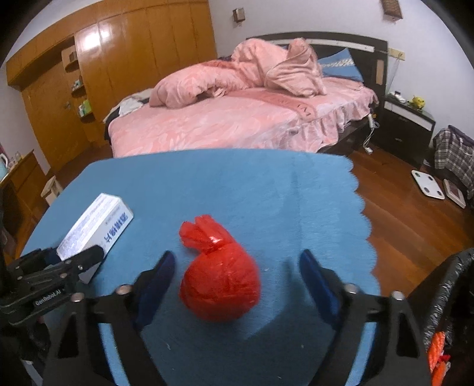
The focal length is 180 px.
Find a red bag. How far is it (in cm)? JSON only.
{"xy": [221, 285], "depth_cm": 9.4}
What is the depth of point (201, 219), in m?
0.137
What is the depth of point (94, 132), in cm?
208.7
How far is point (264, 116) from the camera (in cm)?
54.9
